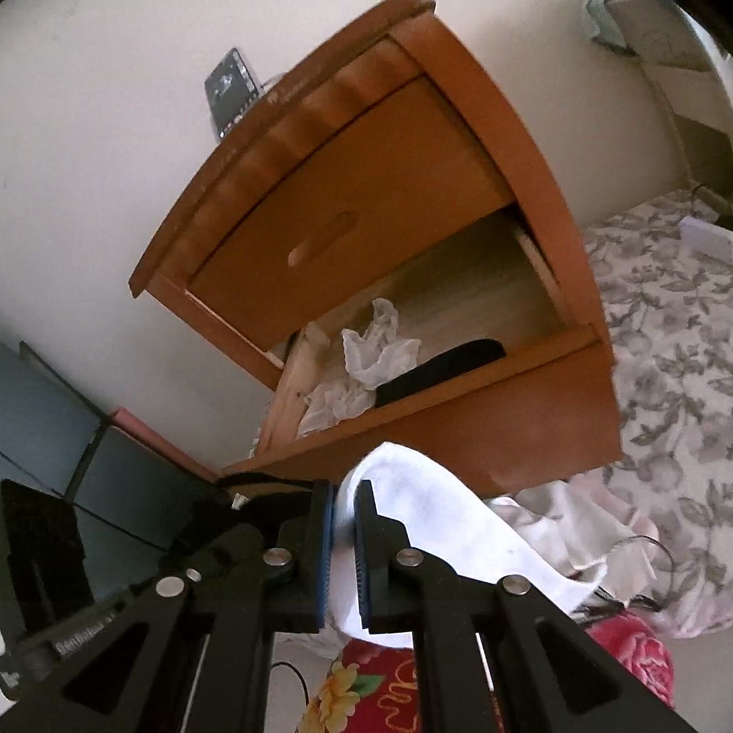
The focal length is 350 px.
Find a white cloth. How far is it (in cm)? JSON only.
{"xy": [367, 372], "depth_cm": 38.0}
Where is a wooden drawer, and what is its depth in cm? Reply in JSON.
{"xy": [405, 176], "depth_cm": 26.7}
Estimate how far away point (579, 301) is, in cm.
30.9
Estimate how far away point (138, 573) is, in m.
1.205
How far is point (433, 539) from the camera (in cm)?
13.6
